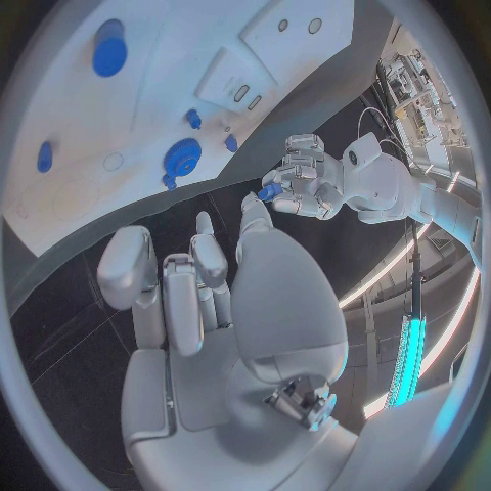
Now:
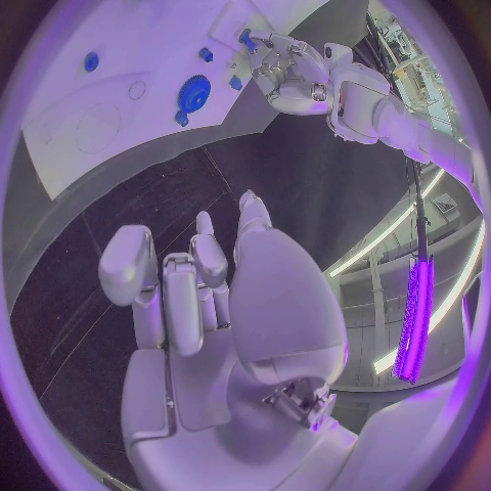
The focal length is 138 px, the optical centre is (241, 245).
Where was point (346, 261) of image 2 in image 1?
[341, 301]
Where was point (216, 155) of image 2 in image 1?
[214, 193]
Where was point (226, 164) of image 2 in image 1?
[224, 203]
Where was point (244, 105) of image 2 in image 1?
[242, 158]
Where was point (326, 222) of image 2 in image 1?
[321, 269]
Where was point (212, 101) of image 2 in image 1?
[204, 160]
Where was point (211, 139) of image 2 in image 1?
[205, 190]
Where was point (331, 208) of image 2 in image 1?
[327, 255]
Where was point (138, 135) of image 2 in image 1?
[122, 199]
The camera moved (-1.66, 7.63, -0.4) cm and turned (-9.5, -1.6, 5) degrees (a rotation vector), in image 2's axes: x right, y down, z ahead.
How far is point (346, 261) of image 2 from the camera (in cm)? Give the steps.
In image 1: (341, 301)
Lens distortion: too large to triangulate
Depth by eye ≈ 196.3 cm
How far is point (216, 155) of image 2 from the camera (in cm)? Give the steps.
In image 1: (214, 193)
Lens distortion: too large to triangulate
Depth by eye ≈ 85.0 cm
